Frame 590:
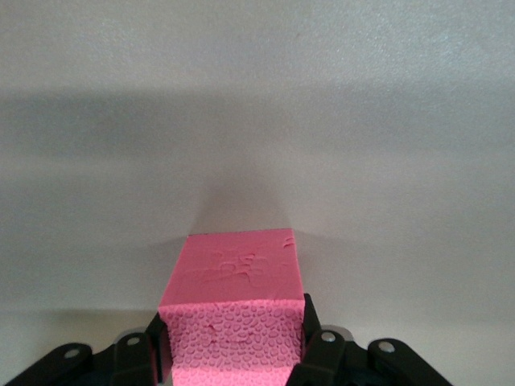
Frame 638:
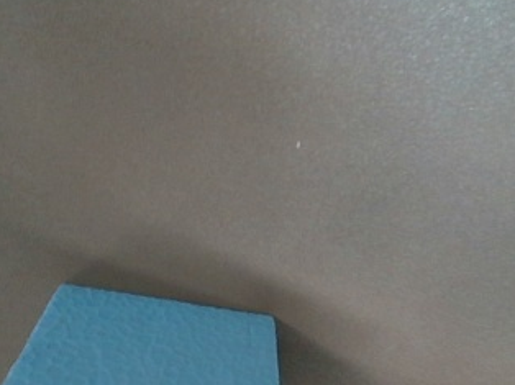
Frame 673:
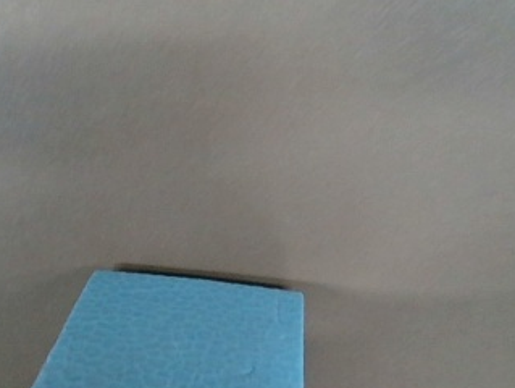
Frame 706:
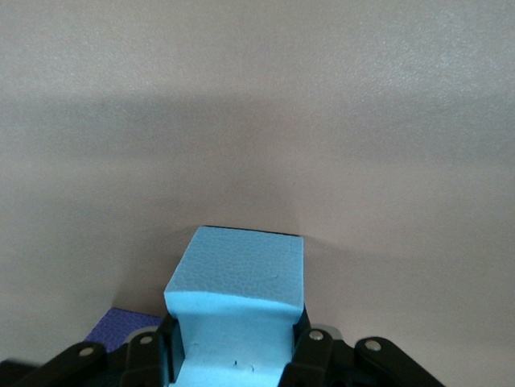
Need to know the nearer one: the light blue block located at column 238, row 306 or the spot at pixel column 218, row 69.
The light blue block located at column 238, row 306
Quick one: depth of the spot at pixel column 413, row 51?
14.4cm
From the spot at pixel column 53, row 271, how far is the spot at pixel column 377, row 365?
19.6cm
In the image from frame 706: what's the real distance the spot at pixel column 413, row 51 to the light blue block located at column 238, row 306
13.8cm
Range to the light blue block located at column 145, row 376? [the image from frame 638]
13.2cm
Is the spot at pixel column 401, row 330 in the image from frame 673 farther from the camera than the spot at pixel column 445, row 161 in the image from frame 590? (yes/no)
Yes
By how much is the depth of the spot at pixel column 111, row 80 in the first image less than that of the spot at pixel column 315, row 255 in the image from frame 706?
3.1cm
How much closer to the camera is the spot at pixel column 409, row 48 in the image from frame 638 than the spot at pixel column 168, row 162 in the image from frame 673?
2.2cm
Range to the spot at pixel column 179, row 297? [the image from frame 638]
16.7cm
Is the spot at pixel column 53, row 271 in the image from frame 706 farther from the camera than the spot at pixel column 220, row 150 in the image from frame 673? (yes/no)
Yes
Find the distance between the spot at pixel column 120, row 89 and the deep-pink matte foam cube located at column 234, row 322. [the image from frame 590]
12.0cm
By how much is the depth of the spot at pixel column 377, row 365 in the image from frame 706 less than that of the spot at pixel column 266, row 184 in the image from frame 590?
6.9cm
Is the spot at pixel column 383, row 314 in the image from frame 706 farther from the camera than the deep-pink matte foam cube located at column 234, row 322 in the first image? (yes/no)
Yes
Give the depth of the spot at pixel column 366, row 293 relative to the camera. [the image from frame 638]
16.8cm
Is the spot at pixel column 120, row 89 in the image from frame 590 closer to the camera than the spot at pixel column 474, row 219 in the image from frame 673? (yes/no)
Yes
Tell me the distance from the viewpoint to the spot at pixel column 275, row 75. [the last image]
15.2cm
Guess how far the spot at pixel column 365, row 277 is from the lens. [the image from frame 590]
18.5cm
